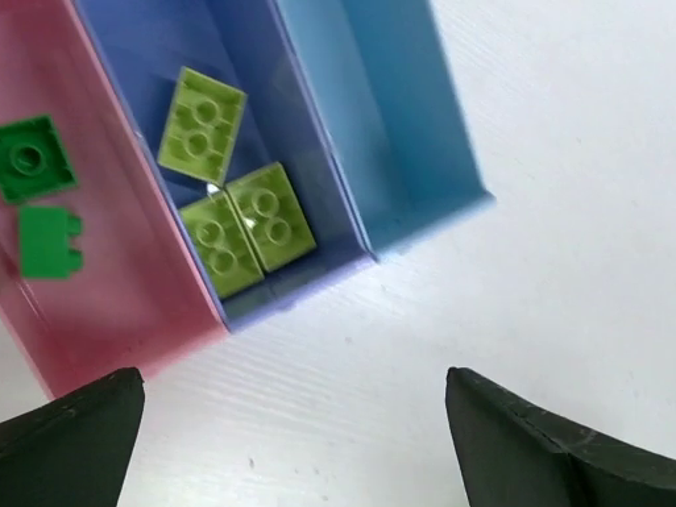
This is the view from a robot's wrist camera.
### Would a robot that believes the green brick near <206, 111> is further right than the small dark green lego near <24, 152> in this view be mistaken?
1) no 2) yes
1)

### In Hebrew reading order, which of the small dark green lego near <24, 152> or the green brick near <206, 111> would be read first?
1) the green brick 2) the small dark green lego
1)

